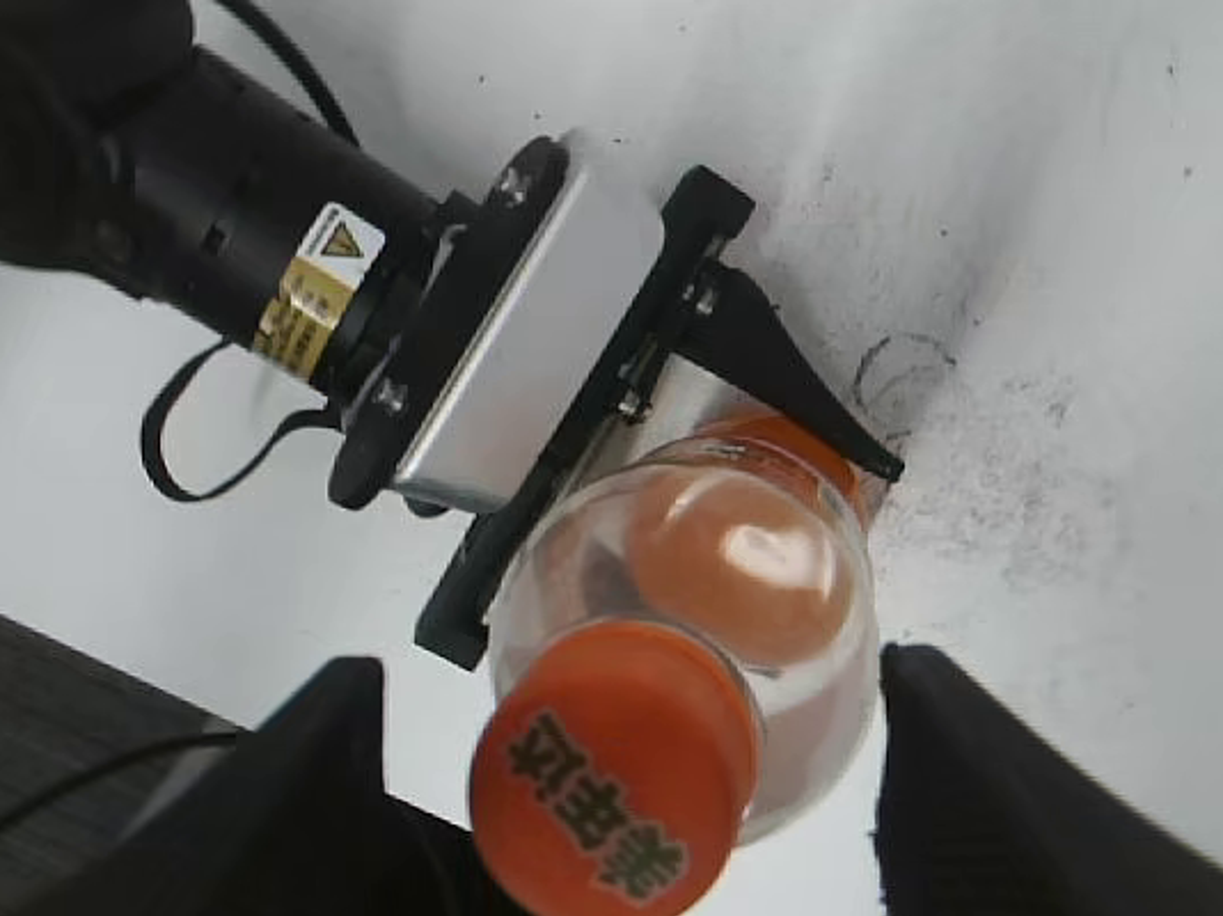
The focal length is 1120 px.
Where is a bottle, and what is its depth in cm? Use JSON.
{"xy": [688, 630], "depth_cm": 12.1}
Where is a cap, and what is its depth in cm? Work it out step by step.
Location: (617, 761)
Opposite edges: (495, 717), (737, 837)
Apparent size = √((737 − 495)² + (837 − 717)²) = 270 px
Actual size ≈ 2.6 cm
Distance from the camera = focal length × actual size / apparent size = 1120 × 2.6 / 270 = 10.8 cm
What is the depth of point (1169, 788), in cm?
33.4
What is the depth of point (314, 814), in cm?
9.7
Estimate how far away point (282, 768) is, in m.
0.093
